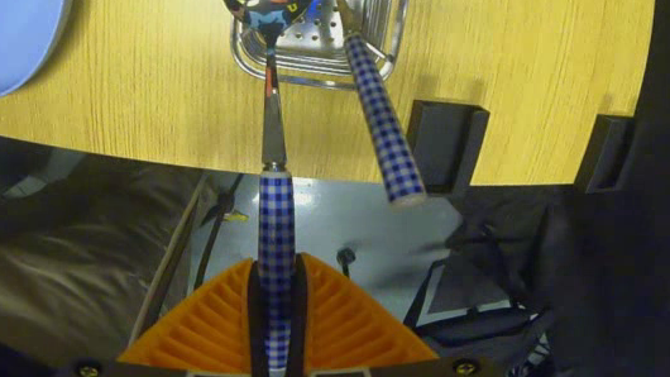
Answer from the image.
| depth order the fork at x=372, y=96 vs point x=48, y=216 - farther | point x=48, y=216 |
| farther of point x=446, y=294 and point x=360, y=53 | point x=446, y=294 |
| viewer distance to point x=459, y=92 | 286 mm |
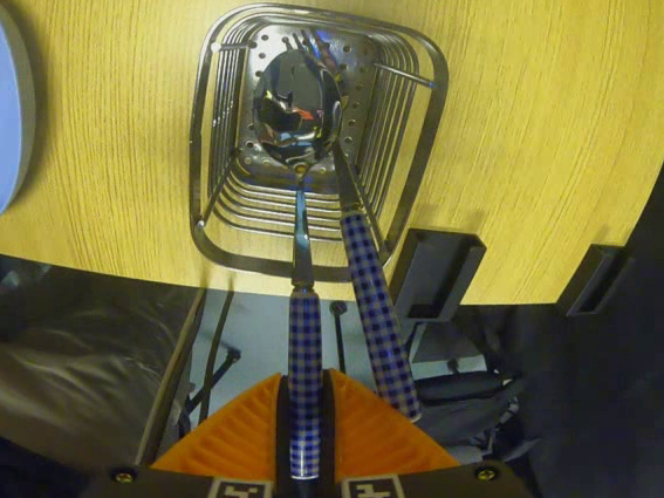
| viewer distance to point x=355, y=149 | 219 mm |
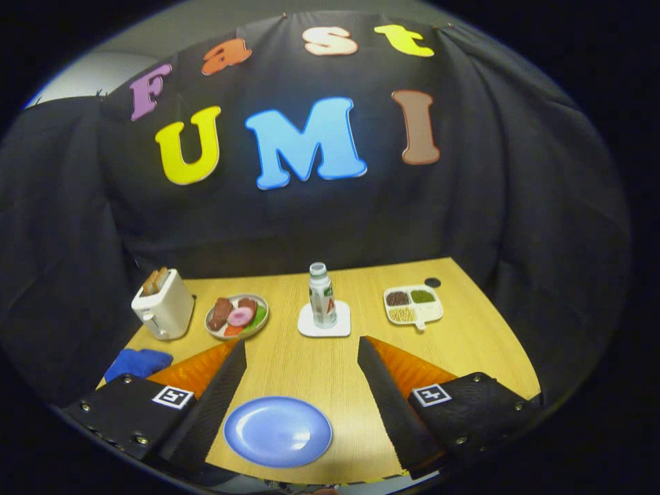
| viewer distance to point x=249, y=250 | 788 mm |
